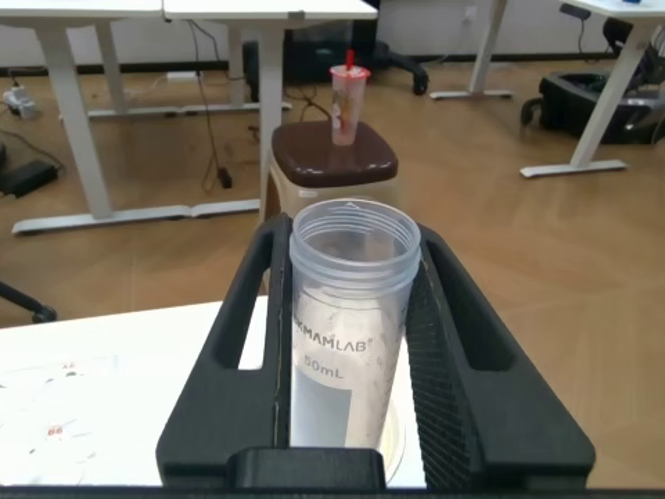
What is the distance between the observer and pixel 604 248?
168.1cm

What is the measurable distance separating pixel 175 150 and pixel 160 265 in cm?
78.4

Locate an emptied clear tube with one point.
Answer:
(342, 326)

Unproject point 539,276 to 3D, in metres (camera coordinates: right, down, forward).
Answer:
(0.687, 0.090, 1.526)

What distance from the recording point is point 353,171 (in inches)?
41.32

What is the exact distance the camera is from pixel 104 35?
1.997 metres

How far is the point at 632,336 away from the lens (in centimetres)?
135.9

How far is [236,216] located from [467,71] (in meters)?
2.277

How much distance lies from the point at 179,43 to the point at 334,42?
3.176 ft

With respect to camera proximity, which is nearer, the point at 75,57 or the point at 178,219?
the point at 178,219

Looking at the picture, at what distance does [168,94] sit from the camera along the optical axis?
8.216 feet

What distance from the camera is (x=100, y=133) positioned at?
6.830ft

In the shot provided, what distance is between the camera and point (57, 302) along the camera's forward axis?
126.5cm

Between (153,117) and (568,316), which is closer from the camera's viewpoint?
(568,316)

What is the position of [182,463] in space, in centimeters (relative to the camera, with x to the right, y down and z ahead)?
(-3.2, 4.5, 9.2)

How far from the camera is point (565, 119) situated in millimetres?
2375

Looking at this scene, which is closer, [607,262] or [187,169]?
[607,262]

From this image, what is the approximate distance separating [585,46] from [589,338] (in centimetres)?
312.9
